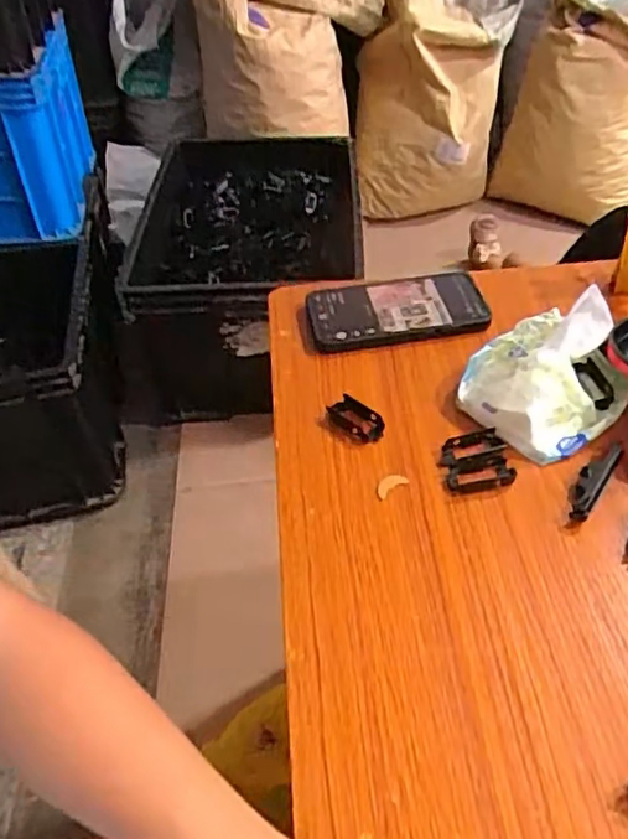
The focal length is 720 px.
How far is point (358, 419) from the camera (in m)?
0.56
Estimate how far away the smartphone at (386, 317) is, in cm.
66.2
